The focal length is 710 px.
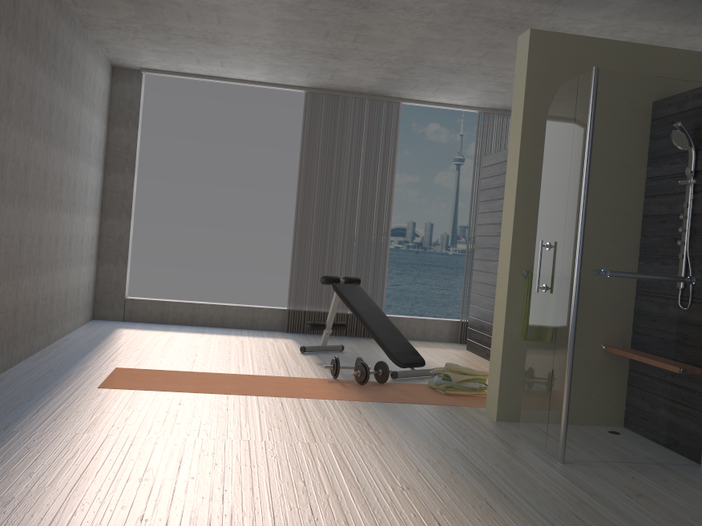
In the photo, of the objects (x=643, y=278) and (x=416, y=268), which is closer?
(x=643, y=278)

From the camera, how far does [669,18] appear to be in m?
4.83

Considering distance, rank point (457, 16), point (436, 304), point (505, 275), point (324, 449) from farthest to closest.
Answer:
1. point (436, 304)
2. point (457, 16)
3. point (505, 275)
4. point (324, 449)

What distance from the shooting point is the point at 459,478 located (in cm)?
334

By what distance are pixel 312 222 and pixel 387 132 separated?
52.9 inches

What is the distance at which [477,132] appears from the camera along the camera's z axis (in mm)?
8288

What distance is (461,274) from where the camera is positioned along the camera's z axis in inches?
1472

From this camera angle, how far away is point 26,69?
15.5 ft

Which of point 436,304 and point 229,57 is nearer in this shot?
point 229,57

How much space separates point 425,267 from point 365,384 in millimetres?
32915

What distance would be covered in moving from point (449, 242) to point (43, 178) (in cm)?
3316

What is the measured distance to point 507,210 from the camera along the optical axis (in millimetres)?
4647

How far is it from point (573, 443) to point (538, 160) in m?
1.79

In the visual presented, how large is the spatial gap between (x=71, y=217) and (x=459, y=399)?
148 inches

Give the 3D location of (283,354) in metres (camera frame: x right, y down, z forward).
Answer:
(-0.62, 0.84, 6.51)

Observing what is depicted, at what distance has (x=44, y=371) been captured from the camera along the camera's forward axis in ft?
16.0

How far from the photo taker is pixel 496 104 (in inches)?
315

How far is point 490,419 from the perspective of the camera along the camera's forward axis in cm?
459

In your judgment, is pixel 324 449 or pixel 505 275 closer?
pixel 324 449

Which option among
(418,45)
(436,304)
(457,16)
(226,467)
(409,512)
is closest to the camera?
(409,512)

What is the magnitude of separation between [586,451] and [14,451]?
2805 mm

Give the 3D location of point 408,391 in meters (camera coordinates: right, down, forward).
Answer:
(0.43, 0.95, 5.29)

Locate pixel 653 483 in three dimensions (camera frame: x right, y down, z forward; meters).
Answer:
(1.48, 1.09, 3.51)
